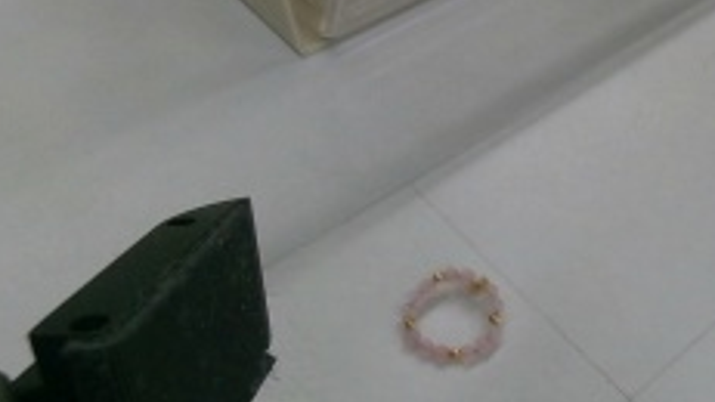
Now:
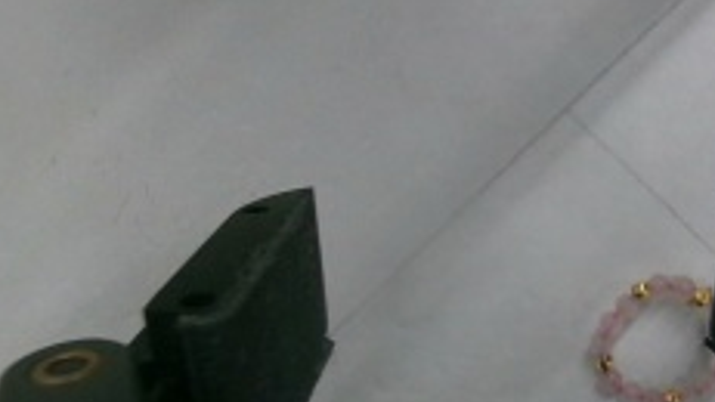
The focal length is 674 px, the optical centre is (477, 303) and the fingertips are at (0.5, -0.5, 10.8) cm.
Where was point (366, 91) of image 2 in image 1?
[278, 161]
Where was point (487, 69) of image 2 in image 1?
[361, 157]
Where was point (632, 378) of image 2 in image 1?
[427, 336]
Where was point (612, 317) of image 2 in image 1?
[417, 294]
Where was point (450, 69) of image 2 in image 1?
[337, 155]
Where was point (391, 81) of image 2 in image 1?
[296, 158]
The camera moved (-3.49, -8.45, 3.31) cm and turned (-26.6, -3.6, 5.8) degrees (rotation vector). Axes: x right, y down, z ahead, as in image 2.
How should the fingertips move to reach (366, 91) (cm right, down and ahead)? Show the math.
Same point in image 1: (278, 161)
Lens distortion: small
Without the rotation = (278, 161) rotated by (26.6, 3.6, -5.8) degrees = (248, -198)
Parallax in y = -198 − 91 = -289 px
Pixels from centre = -198 − 303 = -501 px
Depth = (focal length × move down − pixels from centre × move ahead) ÷ parallax = (674 × (-8.45) − (-501) × 3.31) ÷ (-289) = (-5695.3 − (-1658.31)) ÷ (-289) = -4036.99 ÷ (-289) = 14.0 cm
Right of the camera = (x − centre x) × depth ÷ focal length = (366 − 477) × 14.0 ÷ 674 = -2.3 cm
Down from the camera = (y − centre y) × depth ÷ focal length = (91 − 303) × 14.0 ÷ 674 = -4.4 cm
From the fingertips = (right, down, depth) − fingertips = (-2.3, -4.4, 14.0) − (0.5, -0.5, 10.8) = (-2.8, -3.9, 3.2) cm
Would the fingertips close on that exact spot? no
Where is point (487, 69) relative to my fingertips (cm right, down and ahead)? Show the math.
Same point in image 1: (361, 157)
Lens distortion: small
Without the rotation = (361, 157) rotated by (26.6, 3.6, -5.8) degrees = (346, -219)
Parallax in y = -219 − 69 = -288 px
Pixels from centre = -219 − 303 = -522 px
Depth = (focal length × move down − pixels from centre × move ahead) ÷ parallax = (674 × (-8.45) − (-522) × 3.31) ÷ (-288) = (-5695.3 − (-1727.82)) ÷ (-288) = -3967.48 ÷ (-288) = 13.8 cm
Right of the camera = (x − centre x) × depth ÷ focal length = (487 − 477) × 13.8 ÷ 674 = 0.2 cm
Down from the camera = (y − centre y) × depth ÷ focal length = (69 − 303) × 13.8 ÷ 674 = -4.8 cm
From the fingertips = (right, down, depth) − fingertips = (0.2, -4.8, 13.8) − (0.5, -0.5, 10.8) = (-0.3, -4.3, 3.0) cm
Would the fingertips close on that exact spot? no
